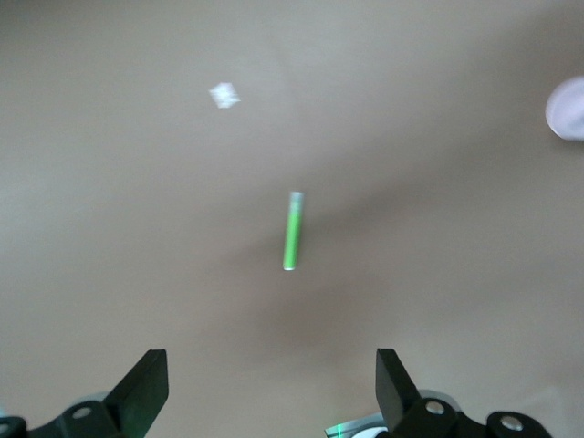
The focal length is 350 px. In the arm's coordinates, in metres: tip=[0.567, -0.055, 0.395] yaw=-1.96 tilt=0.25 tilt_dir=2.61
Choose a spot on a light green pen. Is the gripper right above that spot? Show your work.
Light green pen: pixel (297, 196)
Where the gripper would land: (296, 178)
Offset right in the picture ~ 0.000 m
Offset up in the picture ~ -0.028 m
Picture right, in the arm's axes = (cos(yaw), sin(yaw)) = (cos(-1.96), sin(-1.96)) = (-0.379, -0.925)
Picture up, in the arm's axes = (-sin(yaw), cos(yaw)) = (0.925, -0.379)
Move = offset right * picture right + offset up * picture up = 0.000 * (-0.379, -0.925) + (-0.028) * (0.925, -0.379) = (-0.026, 0.011) m
Goal = tip + move = (0.567, -0.055) + (-0.026, 0.011) = (0.541, -0.044) m
Distance to move = sqrt((-0.026)**2 + 0.011**2) = 0.028 m
Lined up (within 0.02 m)? 0.028 >= 0.02, so no
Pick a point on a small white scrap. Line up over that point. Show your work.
Small white scrap: pixel (224, 95)
Where the gripper would land: (296, 178)
Offset right in the picture ~ -0.100 m
Offset up in the picture ~ 0.121 m
Picture right, in the arm's axes = (cos(yaw), sin(yaw)) = (cos(-1.96), sin(-1.96)) = (-0.379, -0.925)
Picture up, in the arm's axes = (-sin(yaw), cos(yaw)) = (0.925, -0.379)
Move = offset right * picture right + offset up * picture up = -0.100 * (-0.379, -0.925) + 0.121 * (0.925, -0.379) = (0.150, 0.047) m
Goal = tip + move = (0.567, -0.055) + (0.150, 0.047) = (0.717, -0.008) m
Distance to move = sqrt(0.150**2 + 0.047**2) = 0.157 m
Lined up before moving (within 0.02 m)? 0.157 >= 0.02, so no
